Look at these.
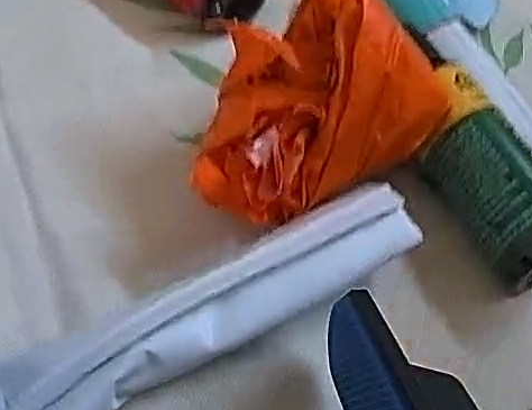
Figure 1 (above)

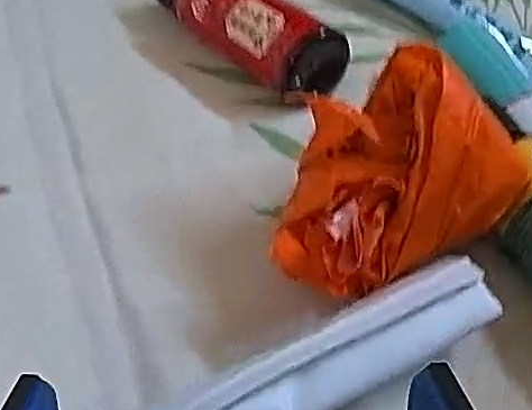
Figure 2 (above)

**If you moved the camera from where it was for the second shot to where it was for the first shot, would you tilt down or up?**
Down

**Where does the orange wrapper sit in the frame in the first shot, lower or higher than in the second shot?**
Higher

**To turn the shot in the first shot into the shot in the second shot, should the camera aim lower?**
No

